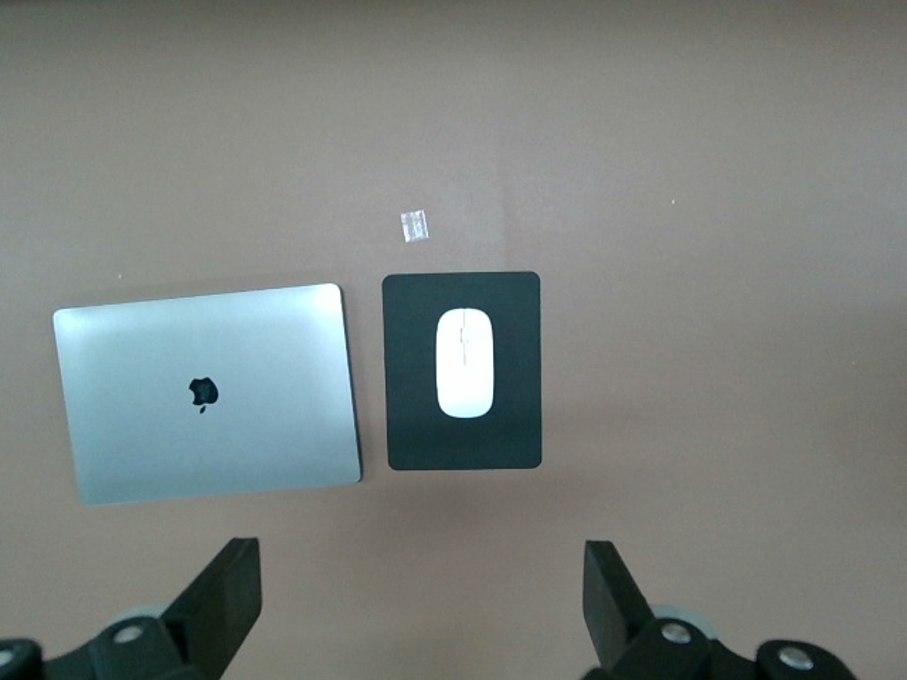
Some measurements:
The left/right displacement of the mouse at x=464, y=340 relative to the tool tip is 0.6 inches right.
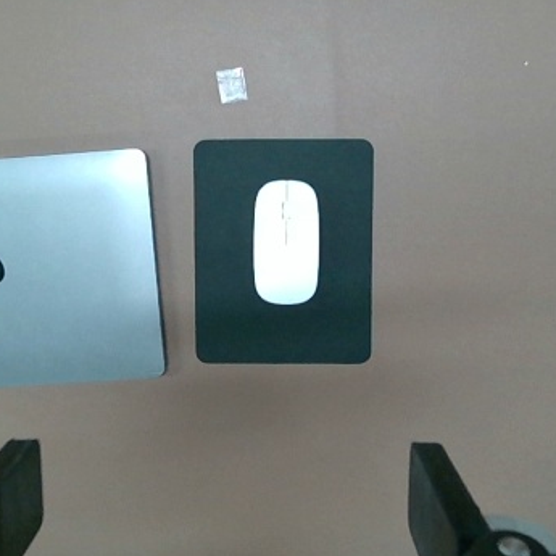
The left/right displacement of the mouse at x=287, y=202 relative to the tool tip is 1.1 inches right.
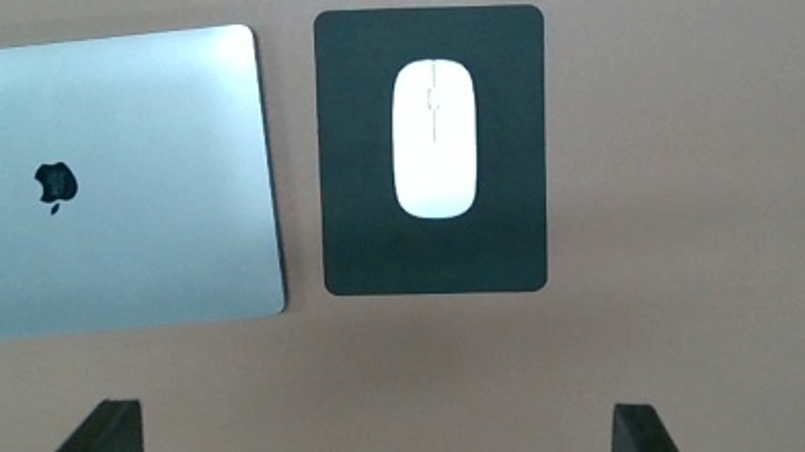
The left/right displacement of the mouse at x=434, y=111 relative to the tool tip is 0.5 inches right.
